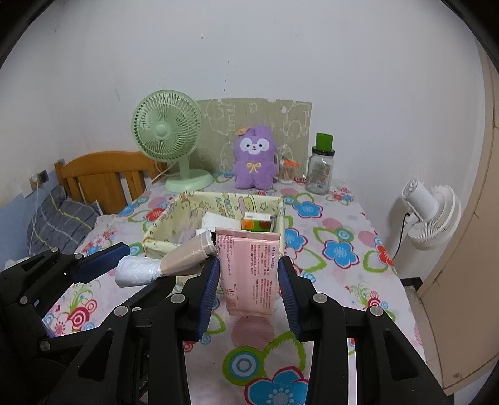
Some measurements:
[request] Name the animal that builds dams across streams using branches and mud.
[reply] The beaver
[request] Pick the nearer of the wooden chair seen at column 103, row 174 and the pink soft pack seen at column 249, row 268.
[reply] pink soft pack
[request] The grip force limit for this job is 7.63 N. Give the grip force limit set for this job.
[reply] 7.63 N
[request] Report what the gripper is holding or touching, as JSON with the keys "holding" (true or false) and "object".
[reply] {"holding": true, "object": "pink packet"}
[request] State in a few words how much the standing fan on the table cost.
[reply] Can't tell from the photo
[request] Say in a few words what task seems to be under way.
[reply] Moving a pink packet at a basket
